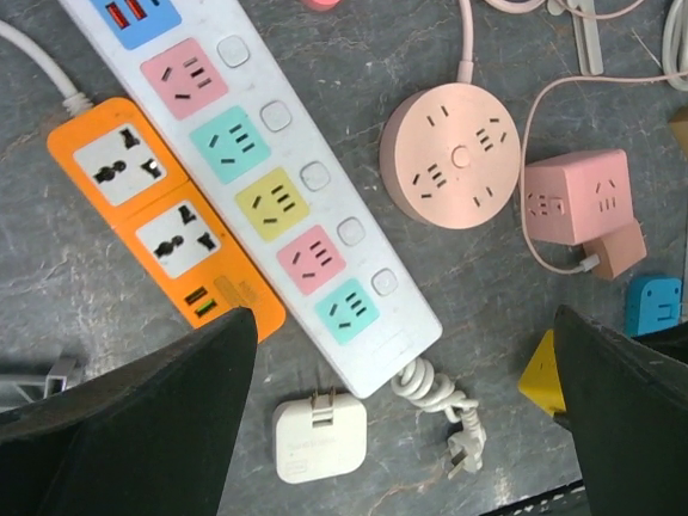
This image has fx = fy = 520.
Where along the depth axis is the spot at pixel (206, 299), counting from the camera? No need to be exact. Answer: The spot at pixel (206, 299) sits about 0.31m away.
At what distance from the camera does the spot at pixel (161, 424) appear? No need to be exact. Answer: 0.10m.
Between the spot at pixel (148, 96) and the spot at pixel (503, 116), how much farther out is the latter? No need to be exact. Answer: The spot at pixel (503, 116) is farther by 0.06m.
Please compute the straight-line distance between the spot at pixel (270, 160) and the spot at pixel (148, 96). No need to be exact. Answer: My estimate is 0.07m.
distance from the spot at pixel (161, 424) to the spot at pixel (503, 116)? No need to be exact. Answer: roughly 0.33m
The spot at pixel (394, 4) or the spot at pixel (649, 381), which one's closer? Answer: That would be the spot at pixel (649, 381).
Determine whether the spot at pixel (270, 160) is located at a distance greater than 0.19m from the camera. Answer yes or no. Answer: Yes
